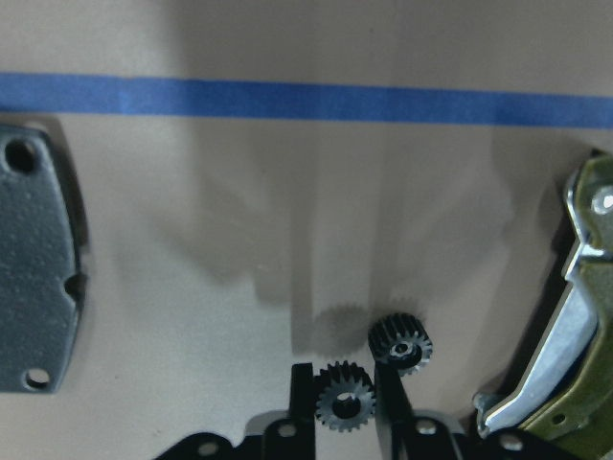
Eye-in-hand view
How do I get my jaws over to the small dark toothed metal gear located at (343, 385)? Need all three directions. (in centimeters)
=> left 0, then up 1, then back 1
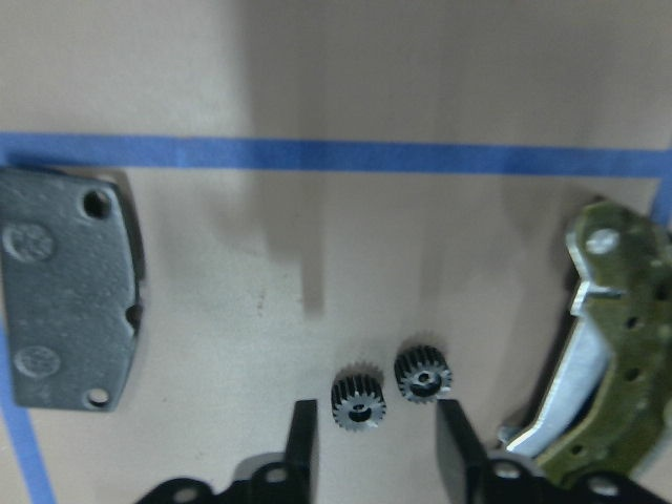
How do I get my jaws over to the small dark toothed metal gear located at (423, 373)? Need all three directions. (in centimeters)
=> right 2, then up 1, then forward 4
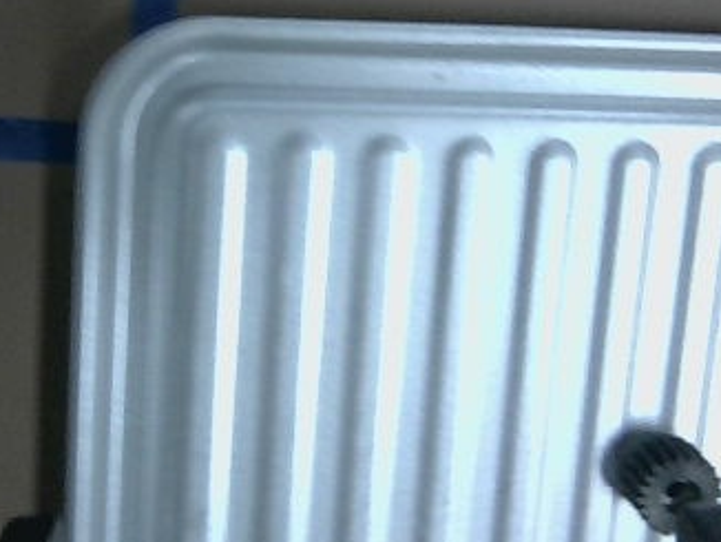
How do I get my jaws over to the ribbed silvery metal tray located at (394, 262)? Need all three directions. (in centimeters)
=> right 1, then up 3, then forward 9
